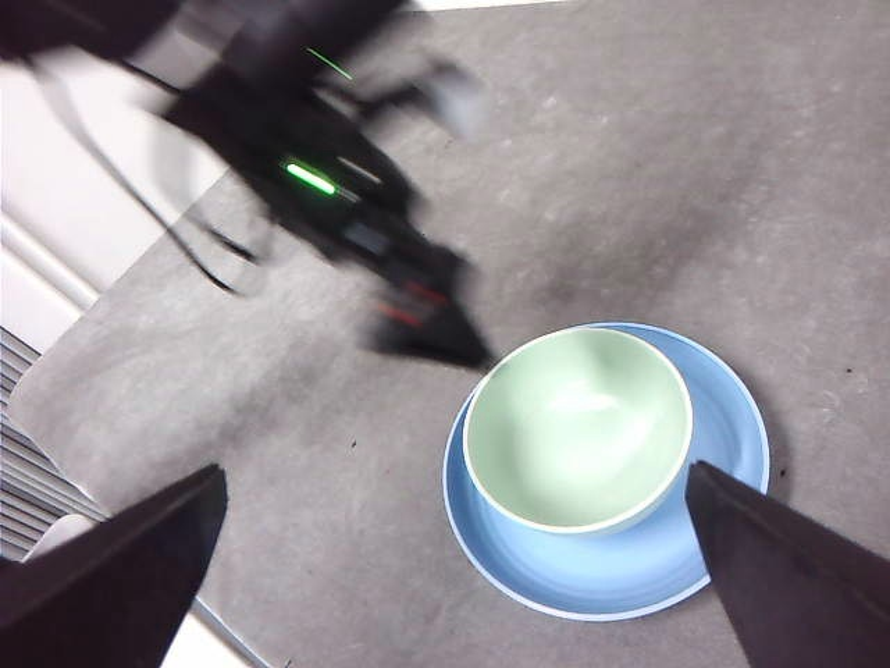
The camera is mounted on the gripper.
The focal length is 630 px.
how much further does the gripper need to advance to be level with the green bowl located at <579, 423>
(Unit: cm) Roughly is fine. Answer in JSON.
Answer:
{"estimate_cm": 27}
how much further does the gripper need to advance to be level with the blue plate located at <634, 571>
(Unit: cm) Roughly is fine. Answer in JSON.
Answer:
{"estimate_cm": 18}
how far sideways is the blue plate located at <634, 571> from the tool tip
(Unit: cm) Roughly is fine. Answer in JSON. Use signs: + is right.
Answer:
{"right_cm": 10}
